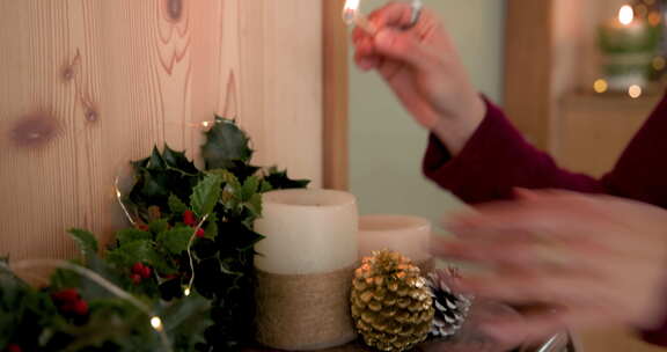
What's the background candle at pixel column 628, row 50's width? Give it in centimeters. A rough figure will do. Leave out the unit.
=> 9
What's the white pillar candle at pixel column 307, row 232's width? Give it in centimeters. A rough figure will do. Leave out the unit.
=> 8
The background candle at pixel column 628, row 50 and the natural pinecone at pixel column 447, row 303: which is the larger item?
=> background candle
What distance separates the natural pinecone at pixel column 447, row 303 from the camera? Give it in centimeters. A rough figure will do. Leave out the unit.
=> 78
